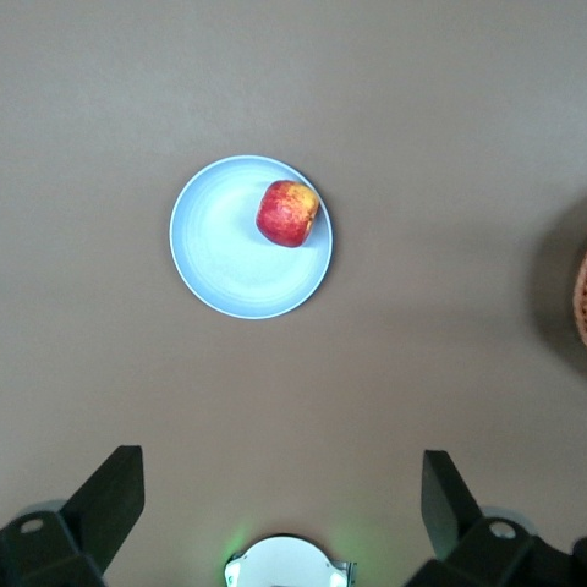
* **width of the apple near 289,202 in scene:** 6.0 cm
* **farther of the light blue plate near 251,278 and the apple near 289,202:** the light blue plate
